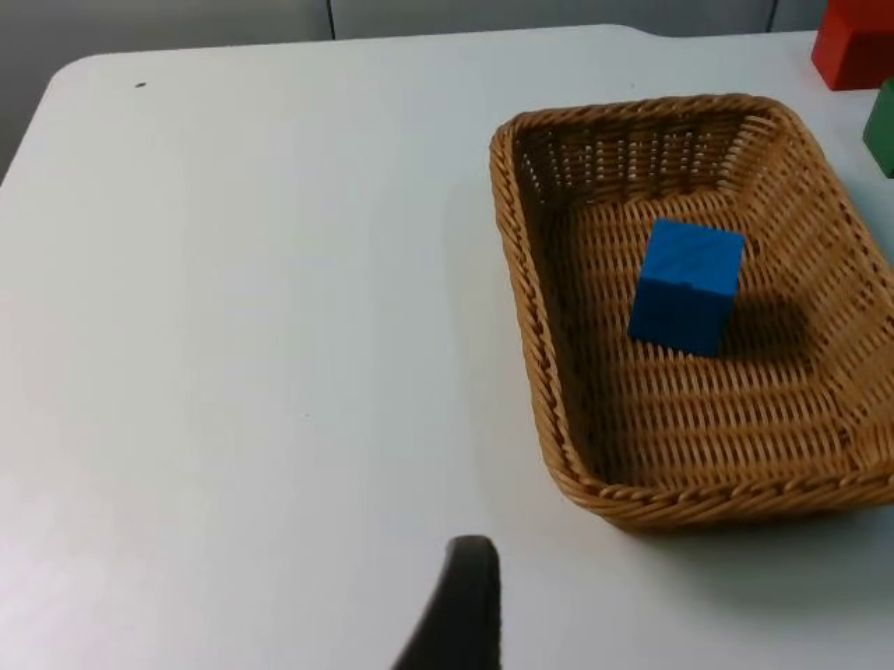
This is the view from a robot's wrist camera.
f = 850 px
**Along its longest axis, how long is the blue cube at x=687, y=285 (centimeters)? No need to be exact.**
7 cm.

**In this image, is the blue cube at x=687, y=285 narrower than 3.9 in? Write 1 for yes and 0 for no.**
1

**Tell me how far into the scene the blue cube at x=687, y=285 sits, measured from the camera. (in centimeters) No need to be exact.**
46 cm.

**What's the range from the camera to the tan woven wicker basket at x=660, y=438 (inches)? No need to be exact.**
18 in.

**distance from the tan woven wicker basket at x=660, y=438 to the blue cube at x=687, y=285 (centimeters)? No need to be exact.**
8 cm.

